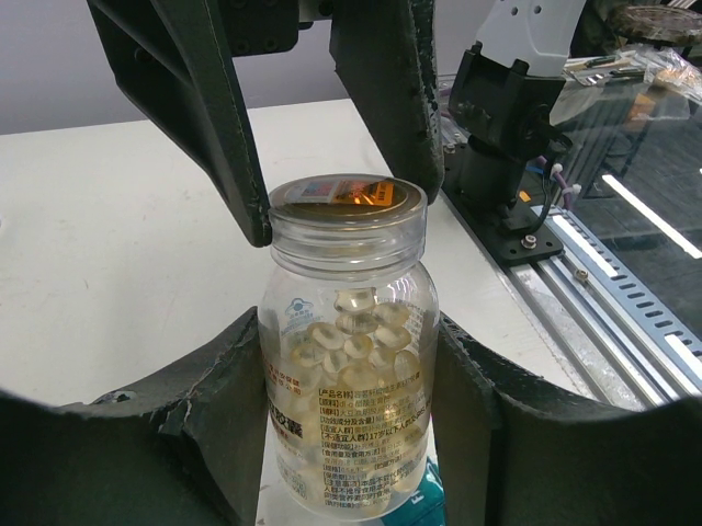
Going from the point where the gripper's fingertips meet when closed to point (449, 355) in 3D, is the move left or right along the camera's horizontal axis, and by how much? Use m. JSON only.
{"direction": "right", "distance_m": 0.024}

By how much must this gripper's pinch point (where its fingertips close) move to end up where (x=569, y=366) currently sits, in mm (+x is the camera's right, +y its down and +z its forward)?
(166, 58, 175)

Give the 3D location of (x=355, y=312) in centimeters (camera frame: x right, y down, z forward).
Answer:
(0.1, 1.0, 9.9)

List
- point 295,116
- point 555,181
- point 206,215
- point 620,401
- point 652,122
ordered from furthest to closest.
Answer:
point 652,122 → point 295,116 → point 555,181 → point 206,215 → point 620,401

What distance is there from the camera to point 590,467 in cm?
4.7

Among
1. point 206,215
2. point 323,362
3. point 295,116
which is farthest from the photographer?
point 295,116

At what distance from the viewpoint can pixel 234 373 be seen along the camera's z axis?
0.317ft

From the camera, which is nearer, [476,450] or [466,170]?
[476,450]

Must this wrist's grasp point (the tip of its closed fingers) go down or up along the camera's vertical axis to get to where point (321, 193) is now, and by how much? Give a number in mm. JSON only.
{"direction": "up", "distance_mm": 36}

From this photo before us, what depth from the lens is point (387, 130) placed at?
0.404 feet

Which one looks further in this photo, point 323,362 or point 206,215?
point 206,215

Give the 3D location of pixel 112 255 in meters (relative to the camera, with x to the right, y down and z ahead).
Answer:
(-0.214, -0.010, 0.383)

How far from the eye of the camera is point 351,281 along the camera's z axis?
0.316ft

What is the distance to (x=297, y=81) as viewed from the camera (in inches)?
24.72

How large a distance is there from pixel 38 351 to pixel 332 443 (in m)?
0.302

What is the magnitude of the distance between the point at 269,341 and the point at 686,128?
0.733 m

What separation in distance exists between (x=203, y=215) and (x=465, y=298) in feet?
0.863

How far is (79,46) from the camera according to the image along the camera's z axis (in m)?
0.516

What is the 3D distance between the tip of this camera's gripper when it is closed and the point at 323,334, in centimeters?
4.9

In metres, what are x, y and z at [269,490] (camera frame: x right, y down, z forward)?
(-0.049, 0.133, 0.254)

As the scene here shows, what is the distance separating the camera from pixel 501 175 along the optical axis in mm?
409

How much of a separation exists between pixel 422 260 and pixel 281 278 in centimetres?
30.2

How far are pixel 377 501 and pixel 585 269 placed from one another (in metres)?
0.353

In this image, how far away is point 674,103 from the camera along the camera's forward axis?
66.0cm

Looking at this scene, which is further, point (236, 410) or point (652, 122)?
point (652, 122)

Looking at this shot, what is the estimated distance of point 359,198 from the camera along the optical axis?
10.1 cm

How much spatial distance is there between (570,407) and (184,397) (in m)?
0.064
